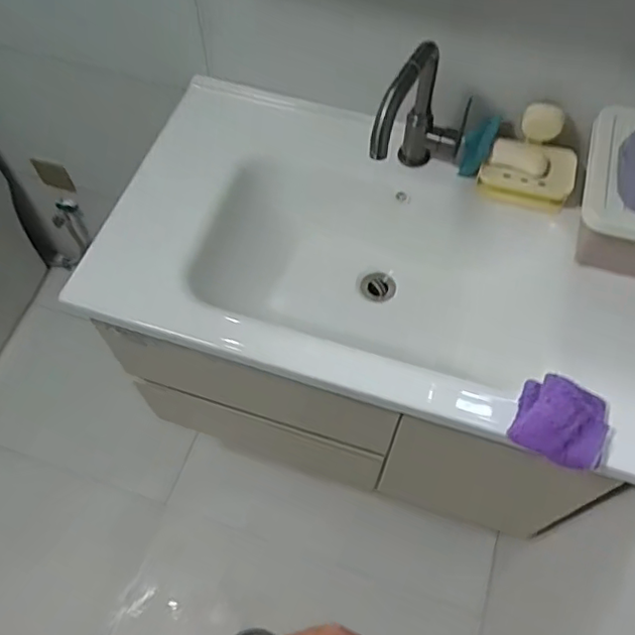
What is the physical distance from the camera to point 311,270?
0.98 metres

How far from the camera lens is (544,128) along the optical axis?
0.86 m

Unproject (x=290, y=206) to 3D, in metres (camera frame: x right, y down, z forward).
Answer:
(-0.041, -0.170, 0.930)

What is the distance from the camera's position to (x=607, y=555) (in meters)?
0.76

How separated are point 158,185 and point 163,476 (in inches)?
31.22

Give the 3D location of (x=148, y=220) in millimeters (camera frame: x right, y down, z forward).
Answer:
(-265, -153, 956)

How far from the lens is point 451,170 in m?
0.94

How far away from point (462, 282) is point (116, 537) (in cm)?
107.8

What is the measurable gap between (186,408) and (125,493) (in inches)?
10.08

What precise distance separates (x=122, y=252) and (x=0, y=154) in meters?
0.66

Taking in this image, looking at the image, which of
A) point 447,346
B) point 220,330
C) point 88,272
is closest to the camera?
point 88,272

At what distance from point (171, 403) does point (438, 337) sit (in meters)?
0.71

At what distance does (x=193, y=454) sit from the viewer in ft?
4.90

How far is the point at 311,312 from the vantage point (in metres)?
1.01

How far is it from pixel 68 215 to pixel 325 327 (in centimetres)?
80.6

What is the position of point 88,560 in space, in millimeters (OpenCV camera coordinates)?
(-567, 602, 1504)

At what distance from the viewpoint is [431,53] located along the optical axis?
0.76 meters

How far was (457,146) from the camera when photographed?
88.7 centimetres

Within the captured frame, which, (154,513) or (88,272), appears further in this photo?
(154,513)

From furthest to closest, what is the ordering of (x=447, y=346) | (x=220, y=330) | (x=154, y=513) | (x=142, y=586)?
(x=154, y=513) > (x=142, y=586) > (x=220, y=330) > (x=447, y=346)

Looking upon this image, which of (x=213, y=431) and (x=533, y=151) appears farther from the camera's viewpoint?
(x=213, y=431)

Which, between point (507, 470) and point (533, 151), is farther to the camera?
point (507, 470)

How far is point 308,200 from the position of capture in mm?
937
